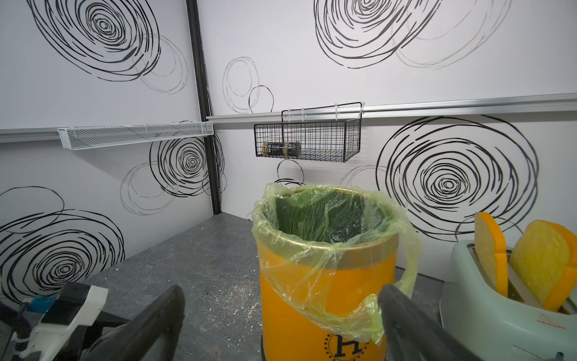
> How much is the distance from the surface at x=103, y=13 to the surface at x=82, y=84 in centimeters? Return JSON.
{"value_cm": 21.5}
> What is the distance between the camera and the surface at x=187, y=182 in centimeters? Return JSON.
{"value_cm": 89.8}
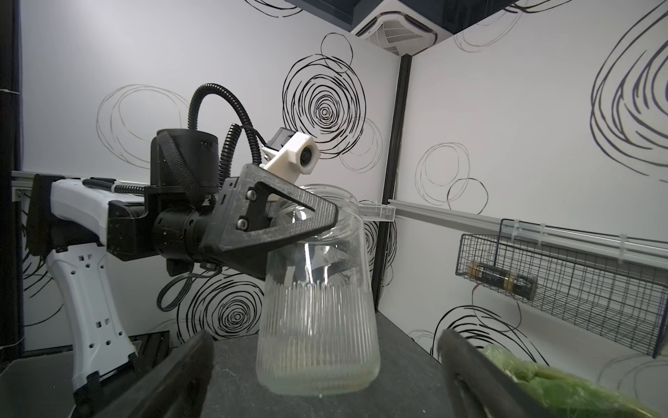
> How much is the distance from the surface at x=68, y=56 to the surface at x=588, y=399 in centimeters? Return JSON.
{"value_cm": 105.4}
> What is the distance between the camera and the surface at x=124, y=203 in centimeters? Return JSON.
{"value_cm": 25.4}
